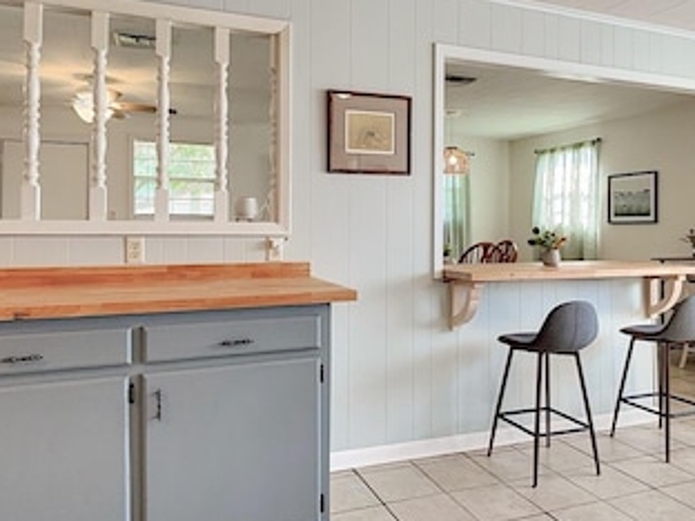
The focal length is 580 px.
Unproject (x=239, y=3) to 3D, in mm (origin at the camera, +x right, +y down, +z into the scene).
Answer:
(-493, -1195, 2643)

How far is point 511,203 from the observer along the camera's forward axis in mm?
8512

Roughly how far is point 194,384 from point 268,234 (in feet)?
2.84

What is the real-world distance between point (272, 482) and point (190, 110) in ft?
16.4

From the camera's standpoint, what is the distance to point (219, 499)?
2136 mm

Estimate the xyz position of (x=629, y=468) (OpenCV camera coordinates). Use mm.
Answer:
(1427, 1038, 2973)

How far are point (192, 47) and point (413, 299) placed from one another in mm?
2483

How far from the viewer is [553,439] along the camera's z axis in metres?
3.37

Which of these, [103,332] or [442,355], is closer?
[103,332]

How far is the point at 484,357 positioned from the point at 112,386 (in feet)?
6.55

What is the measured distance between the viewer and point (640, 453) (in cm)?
318

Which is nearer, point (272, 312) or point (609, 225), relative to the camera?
point (272, 312)

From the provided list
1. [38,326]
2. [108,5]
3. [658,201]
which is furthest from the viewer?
[658,201]

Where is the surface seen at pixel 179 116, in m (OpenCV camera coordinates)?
(-1.87, -1.63, 6.53)

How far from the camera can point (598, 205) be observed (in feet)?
22.3

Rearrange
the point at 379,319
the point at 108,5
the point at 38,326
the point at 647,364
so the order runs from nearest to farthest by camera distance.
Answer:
the point at 38,326 < the point at 108,5 < the point at 379,319 < the point at 647,364

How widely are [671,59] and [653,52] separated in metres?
0.16

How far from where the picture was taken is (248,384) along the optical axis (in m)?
2.15

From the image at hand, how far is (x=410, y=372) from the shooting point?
3.09 m

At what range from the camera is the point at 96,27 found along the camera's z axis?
8.04ft

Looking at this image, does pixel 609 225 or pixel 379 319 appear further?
pixel 609 225

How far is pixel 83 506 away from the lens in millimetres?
1979

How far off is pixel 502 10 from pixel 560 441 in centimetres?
246
